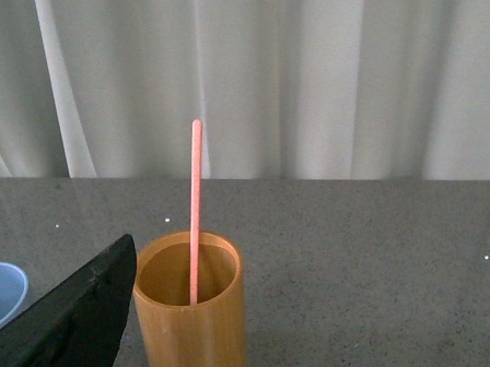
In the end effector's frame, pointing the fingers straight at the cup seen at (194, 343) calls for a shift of 2.4 inches left and 7.9 inches down.
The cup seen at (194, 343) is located 9.5 inches from the end effector's fingertips.
